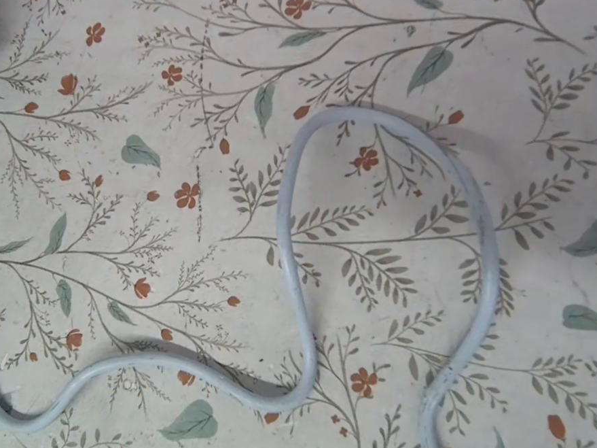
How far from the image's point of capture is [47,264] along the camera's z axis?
28.0 cm

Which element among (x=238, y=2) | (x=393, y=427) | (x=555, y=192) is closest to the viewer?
(x=393, y=427)

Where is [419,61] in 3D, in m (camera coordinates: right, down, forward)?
(0.067, -0.087, 0.284)

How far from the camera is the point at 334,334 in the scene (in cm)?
25.1

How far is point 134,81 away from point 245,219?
12.6 cm

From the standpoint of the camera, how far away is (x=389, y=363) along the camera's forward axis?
0.24 meters

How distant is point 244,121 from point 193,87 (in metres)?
0.04

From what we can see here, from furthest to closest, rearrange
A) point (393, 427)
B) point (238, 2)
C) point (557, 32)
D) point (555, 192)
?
point (238, 2), point (557, 32), point (555, 192), point (393, 427)

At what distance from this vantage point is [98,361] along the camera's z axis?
0.26 metres

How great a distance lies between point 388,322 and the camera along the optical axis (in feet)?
0.82

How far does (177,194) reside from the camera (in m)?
0.28

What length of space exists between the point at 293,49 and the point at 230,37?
0.145ft

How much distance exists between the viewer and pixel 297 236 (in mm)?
267

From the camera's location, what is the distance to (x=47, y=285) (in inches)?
10.86

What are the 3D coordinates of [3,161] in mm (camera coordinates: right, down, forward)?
(-216, -43, 303)

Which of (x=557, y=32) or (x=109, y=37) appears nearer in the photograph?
(x=557, y=32)

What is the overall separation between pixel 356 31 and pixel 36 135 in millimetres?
228

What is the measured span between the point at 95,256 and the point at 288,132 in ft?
0.47

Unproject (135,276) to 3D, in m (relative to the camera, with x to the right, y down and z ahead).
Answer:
(-0.103, 0.030, 0.271)

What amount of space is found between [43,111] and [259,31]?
0.16 meters

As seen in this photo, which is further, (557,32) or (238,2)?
(238,2)

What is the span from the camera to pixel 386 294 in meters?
0.25

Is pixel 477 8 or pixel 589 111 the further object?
pixel 477 8
